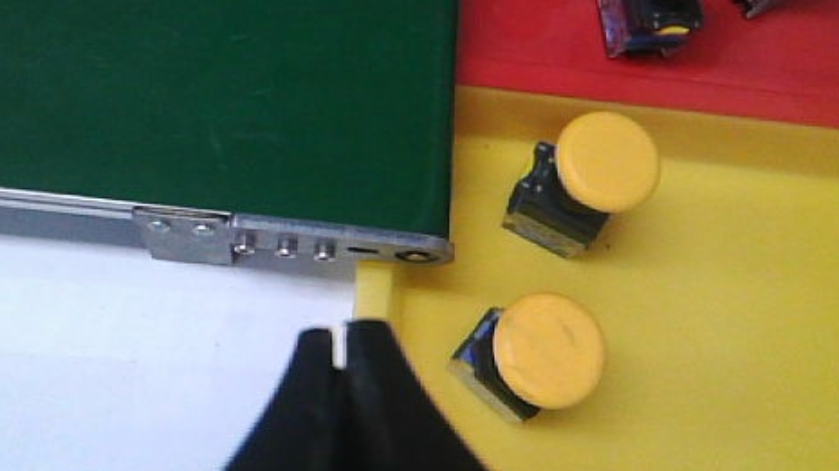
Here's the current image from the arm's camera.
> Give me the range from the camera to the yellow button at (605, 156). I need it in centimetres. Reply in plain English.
The distance from the camera to the yellow button at (605, 156) is 31.9 centimeters.
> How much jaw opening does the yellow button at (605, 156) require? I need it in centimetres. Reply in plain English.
The estimated width of the yellow button at (605, 156) is 3.7 centimeters.
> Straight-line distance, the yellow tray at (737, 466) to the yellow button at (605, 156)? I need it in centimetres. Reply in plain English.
The distance separating the yellow tray at (737, 466) and the yellow button at (605, 156) is roughly 14.6 centimeters.
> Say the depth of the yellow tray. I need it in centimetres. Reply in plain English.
In this image, the depth of the yellow tray is roughly 36.0 centimeters.
